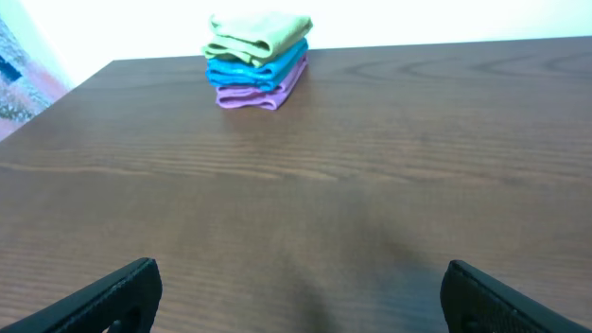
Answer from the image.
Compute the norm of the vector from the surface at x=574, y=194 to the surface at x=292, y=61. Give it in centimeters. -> 36.7 centimeters
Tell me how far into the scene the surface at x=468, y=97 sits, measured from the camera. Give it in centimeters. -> 40.8 centimeters
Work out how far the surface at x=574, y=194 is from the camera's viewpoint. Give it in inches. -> 10.8 inches
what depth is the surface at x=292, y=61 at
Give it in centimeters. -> 45.9 centimeters
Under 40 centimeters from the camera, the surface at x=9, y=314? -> yes
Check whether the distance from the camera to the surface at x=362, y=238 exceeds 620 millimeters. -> no
